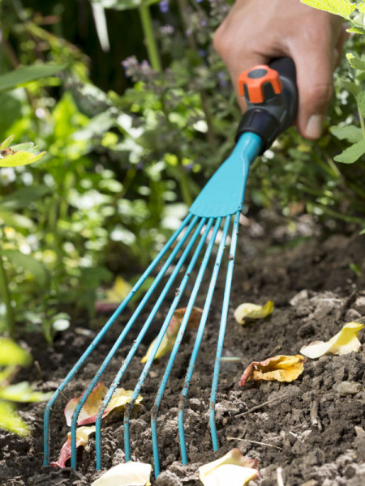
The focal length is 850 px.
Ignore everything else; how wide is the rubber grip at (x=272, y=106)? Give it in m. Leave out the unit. 0.041
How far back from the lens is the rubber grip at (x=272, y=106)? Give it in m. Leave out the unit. 0.602
